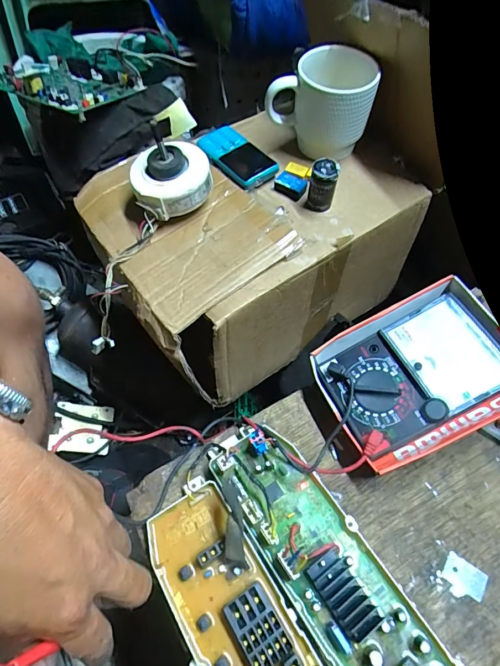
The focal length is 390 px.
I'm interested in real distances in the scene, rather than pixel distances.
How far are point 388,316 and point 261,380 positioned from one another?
0.814ft

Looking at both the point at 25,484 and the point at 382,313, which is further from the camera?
the point at 382,313

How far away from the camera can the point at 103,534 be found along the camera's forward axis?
22.5cm

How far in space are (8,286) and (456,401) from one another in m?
0.382

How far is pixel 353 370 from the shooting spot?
37.1cm

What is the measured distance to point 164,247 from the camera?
0.445 m

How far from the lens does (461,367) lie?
0.346 m

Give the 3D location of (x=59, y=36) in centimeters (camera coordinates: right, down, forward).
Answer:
(-30.8, -47.9, 63.5)

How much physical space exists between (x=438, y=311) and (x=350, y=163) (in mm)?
246

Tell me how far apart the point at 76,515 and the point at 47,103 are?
56.6 centimetres

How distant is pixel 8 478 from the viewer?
0.186 m

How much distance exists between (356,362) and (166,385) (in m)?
0.379

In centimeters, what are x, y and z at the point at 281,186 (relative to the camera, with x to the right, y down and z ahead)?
(3.8, -17.6, 47.2)

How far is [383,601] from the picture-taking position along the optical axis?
0.965 ft

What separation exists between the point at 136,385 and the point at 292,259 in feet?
1.231

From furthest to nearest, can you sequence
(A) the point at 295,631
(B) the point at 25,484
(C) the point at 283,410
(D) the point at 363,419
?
(C) the point at 283,410 > (D) the point at 363,419 > (A) the point at 295,631 > (B) the point at 25,484

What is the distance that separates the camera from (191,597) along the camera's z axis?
11.80 inches

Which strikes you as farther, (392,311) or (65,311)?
(65,311)

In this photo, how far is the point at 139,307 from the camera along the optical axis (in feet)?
1.369

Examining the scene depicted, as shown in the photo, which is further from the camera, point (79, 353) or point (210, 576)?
point (79, 353)

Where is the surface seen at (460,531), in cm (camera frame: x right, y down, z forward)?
(18.1, 17.0, 33.7)

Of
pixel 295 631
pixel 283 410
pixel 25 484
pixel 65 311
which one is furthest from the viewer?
pixel 65 311

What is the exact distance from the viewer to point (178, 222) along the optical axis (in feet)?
1.521
